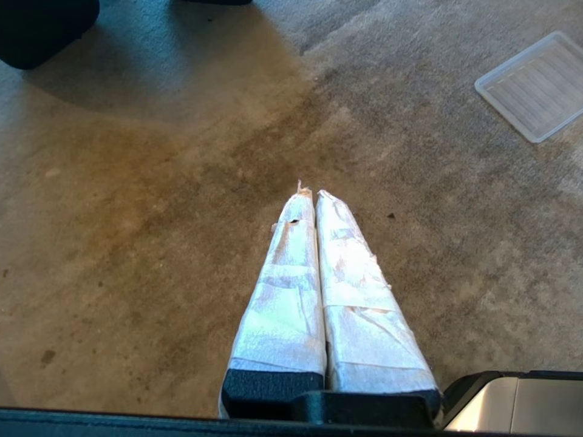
Would you say the point at (4, 23) or the point at (497, 65) is farther from the camera?
Answer: The point at (497, 65) is more distant.
Compute the norm of the vector from the point at (497, 65) to the point at (406, 197). I need it in centimeters. No need to be exact.
Answer: 41 centimetres or so.
What depth does the camera see the point at (532, 66) at? I need it in centimeters. No need to be exact.
Answer: It's about 91 centimetres away.
dist the point at (9, 321) to the point at (13, 132)? I need it in centimeters. No need to be exact.
Answer: 39 centimetres or so.
